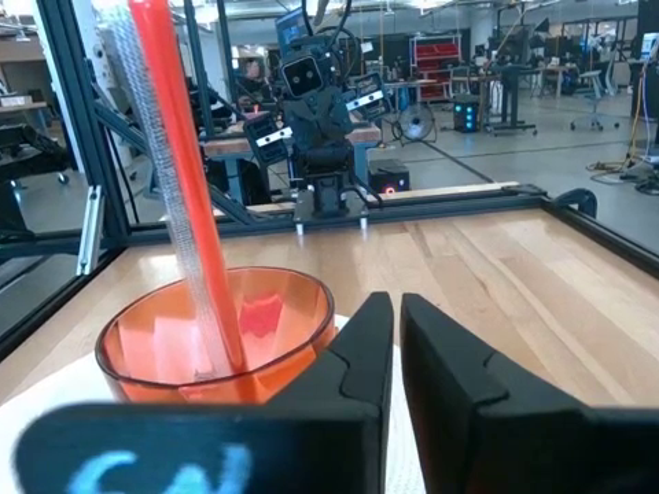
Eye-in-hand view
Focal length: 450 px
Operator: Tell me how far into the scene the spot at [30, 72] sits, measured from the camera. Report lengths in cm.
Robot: 359.2
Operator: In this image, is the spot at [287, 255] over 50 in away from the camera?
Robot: No.
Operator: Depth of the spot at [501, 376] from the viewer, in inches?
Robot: 2.5
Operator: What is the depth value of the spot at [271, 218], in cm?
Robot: 76.9
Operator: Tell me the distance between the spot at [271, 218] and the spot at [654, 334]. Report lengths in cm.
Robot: 56.4
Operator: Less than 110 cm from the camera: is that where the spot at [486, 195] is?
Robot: Yes.
